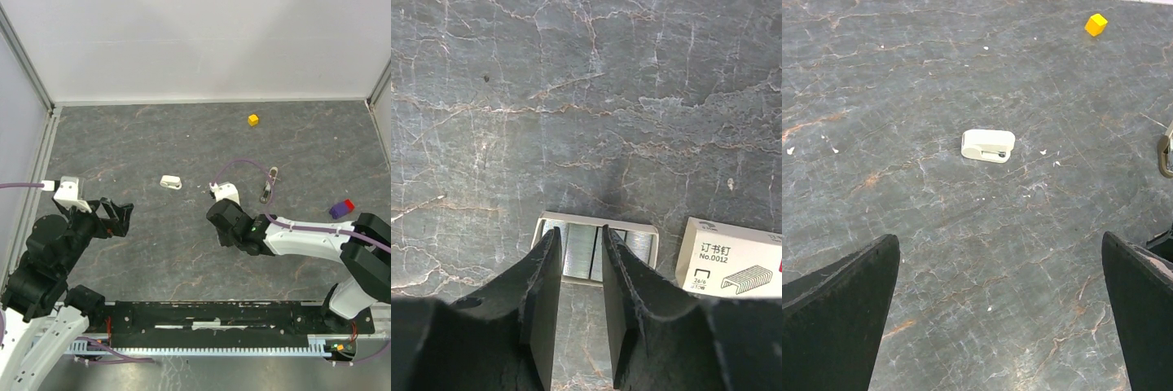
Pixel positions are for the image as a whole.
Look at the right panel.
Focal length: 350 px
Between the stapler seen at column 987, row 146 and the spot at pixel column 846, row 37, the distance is 10.4 inches.
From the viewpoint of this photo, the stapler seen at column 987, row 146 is 17.4 inches away.
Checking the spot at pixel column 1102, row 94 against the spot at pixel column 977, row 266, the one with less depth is the spot at pixel column 977, row 266.
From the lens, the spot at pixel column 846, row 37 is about 20.1 inches away.
